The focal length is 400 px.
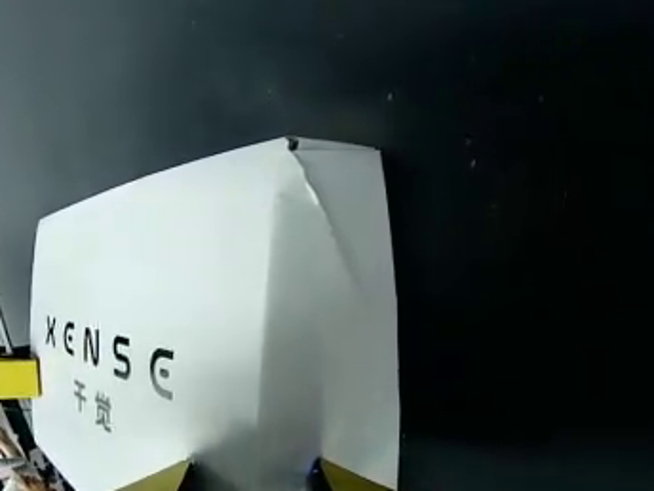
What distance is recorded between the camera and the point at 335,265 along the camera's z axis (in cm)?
10.4

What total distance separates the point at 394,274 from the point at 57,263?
6.25 inches

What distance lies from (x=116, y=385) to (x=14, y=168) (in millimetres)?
346

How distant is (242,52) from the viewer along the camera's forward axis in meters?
0.14

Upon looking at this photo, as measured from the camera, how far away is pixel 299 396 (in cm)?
9.9

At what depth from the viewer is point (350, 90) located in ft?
0.41

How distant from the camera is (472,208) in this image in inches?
4.33

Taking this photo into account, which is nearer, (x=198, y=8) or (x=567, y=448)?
(x=567, y=448)

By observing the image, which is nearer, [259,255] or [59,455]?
[259,255]

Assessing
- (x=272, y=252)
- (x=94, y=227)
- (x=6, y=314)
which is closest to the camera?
(x=272, y=252)

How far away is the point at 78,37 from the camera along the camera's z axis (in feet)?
0.69

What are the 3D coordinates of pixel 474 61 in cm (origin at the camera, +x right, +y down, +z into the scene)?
(4.3, -5.4, 10.1)

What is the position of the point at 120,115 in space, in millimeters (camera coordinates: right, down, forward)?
(-109, -78, 194)

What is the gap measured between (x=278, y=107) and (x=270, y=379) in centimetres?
9.5

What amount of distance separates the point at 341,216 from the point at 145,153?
0.13 metres

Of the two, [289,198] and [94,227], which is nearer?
[289,198]

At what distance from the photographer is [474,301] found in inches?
4.45

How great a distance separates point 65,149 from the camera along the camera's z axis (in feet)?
0.79

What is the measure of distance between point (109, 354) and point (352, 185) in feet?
0.35

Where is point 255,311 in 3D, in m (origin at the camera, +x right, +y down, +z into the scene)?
(-0.017, 0.016, 0.094)

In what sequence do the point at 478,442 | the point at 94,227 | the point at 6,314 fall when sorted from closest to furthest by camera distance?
the point at 478,442 < the point at 94,227 < the point at 6,314

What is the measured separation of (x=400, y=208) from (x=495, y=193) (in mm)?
30

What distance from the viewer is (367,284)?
113mm
